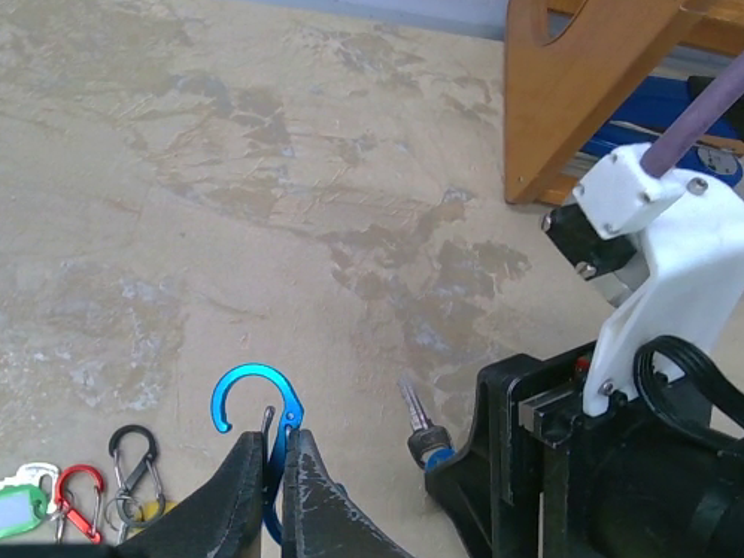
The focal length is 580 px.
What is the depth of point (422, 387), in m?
0.33
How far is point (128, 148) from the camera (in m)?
0.35
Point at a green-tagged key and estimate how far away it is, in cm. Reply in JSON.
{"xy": [9, 512], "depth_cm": 26.9}
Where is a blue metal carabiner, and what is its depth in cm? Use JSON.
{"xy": [270, 469], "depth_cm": 12.0}
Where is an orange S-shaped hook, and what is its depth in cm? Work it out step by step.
Pixel: (66, 506)
Edge pixels: (79, 464), (79, 530)
Apparent size = 530 − 464 = 66 px
Actual size ≈ 3.1 cm
Depth = focal length × actual size ÷ apparent size = 580 × 3.1 ÷ 66 = 27.2 cm
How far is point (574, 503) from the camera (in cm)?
18.8
